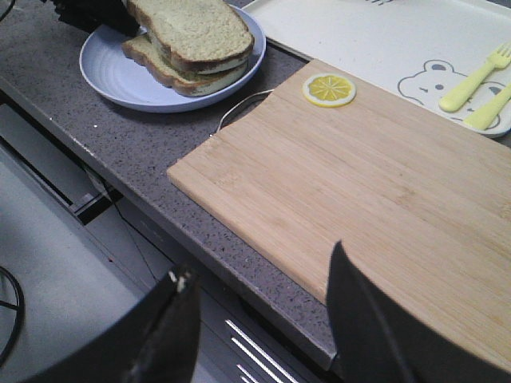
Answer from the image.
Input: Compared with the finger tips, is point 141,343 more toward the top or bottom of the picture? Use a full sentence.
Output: Point 141,343 is closer to the bottom edge than the finger tips.
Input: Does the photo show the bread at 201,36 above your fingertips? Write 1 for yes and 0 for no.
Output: 1.
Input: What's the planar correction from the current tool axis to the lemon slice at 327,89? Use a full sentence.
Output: To point right at the lemon slice at 327,89, I need to shift 7.7 centimetres to the right and 1.4 centimetres up.
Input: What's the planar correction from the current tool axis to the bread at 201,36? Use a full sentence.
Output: To point right at the bread at 201,36, I need to shift 6.4 centimetres to the left and 6.9 centimetres up.
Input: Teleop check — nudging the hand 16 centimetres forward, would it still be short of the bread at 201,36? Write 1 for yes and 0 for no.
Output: 1
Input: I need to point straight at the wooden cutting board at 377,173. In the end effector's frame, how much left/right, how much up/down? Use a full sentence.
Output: The in-plane displacement from the gripper axis to the wooden cutting board at 377,173 amounts to 11.0 centimetres to the right and 5.0 centimetres down.
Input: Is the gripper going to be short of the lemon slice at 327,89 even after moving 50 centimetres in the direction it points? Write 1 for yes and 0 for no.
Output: 0
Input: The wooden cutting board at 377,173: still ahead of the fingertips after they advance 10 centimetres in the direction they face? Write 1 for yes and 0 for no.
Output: 1
